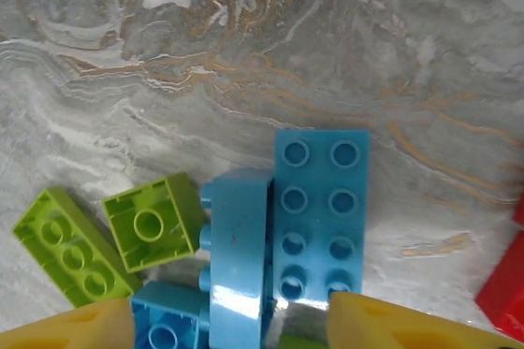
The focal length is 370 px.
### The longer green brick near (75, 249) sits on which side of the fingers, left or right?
Left.

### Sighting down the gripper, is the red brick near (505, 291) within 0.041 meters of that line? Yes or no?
no

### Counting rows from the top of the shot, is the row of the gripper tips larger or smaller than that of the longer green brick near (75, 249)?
The row number is larger for the gripper tips.

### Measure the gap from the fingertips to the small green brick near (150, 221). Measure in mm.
I estimate 67 millimeters.

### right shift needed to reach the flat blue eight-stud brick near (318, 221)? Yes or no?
yes

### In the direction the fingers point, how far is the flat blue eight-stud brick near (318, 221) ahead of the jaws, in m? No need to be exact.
Looks like 0.04 meters.

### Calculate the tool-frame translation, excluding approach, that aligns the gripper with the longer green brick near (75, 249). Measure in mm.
You'd move 73 millimeters left and 35 millimeters down.

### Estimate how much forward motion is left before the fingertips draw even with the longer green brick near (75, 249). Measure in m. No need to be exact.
The longer green brick near (75, 249): 0.07 meters.

